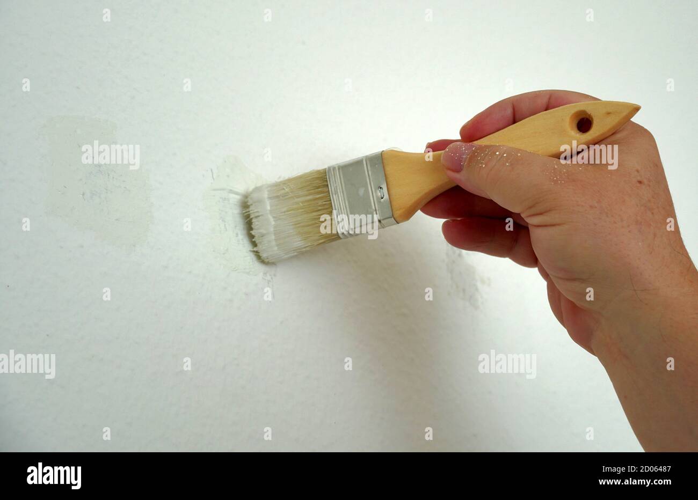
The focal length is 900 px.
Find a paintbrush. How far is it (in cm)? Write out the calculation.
Pixel: (400, 181)
Opposite edges: (253, 229), (638, 106)
Span in pixels = √((638 - 253)² + (229 - 106)²) = 404 px
Real span ≈ 19.5 cm
Distance = focal length × real span / span in pixels = 900 × 19.5 / 404 = 43.4 cm
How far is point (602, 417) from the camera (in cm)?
54.5
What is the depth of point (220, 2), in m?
0.484
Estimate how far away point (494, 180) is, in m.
0.404
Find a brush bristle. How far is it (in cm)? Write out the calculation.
Pixel: (290, 215)
Opposite edges: (256, 251), (327, 174)
Span in pixels = √((327 - 256)² + (251 - 174)²) = 105 px
Real span ≈ 5.2 cm
Distance = focal length × real span / span in pixels = 900 × 5.2 / 105 = 44.6 cm
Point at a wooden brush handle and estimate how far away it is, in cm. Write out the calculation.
Pixel: (523, 134)
Opposite edges: (389, 188), (635, 104)
Span in pixels = √((635 - 389)² + (188 - 104)²) = 260 px
Real span ≈ 12.0 cm
Distance = focal length × real span / span in pixels = 900 × 12.0 / 260 = 41.5 cm
